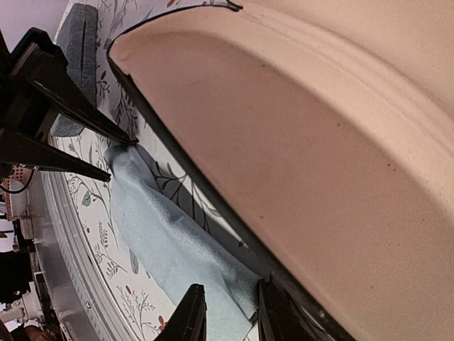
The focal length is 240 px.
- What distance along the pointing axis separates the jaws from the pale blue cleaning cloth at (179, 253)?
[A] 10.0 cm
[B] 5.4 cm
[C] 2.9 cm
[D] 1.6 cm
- C
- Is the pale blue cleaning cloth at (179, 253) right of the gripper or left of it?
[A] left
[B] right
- A
